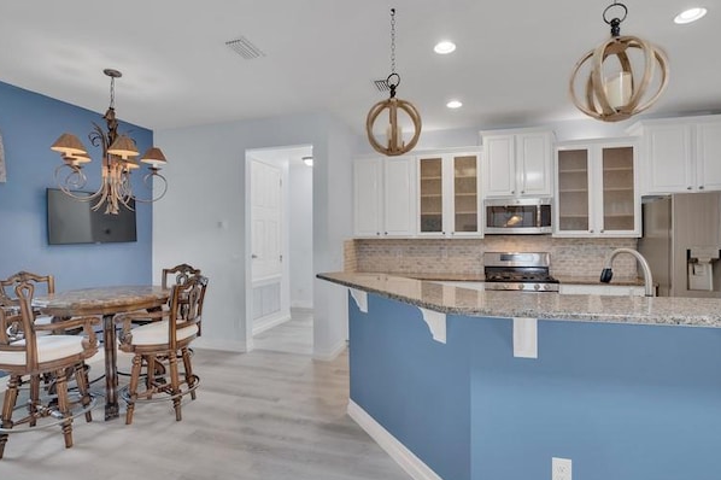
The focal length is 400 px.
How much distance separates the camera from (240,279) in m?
4.90

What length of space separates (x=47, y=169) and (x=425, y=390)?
427cm

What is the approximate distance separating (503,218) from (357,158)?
1.97 metres

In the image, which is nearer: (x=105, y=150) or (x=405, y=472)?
(x=405, y=472)

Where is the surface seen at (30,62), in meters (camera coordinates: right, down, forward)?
(-2.65, -1.43, 3.25)

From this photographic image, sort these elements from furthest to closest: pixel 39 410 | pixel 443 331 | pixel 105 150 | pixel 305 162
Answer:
pixel 305 162 > pixel 105 150 > pixel 39 410 > pixel 443 331

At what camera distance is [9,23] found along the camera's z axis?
267cm

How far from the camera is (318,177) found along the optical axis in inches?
177

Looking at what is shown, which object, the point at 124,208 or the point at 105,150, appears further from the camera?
the point at 124,208

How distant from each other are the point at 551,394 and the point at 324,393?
2259 mm

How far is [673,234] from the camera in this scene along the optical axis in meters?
3.63

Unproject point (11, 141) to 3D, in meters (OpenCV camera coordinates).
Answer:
(-3.24, -0.91, 3.77)

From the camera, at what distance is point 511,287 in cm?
445

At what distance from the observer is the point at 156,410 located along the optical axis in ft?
10.6

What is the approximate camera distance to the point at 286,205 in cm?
660

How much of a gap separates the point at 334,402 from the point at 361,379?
529 mm

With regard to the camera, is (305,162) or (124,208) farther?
(305,162)

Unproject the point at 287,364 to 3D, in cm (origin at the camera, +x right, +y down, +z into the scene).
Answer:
(-78, 135, 433)

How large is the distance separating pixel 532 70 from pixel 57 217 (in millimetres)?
4773

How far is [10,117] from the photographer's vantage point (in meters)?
3.75

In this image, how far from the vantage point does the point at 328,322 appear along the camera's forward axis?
4.52 meters

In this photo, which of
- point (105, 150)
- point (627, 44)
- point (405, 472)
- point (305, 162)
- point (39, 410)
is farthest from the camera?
point (305, 162)

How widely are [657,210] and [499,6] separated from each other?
2.86 metres
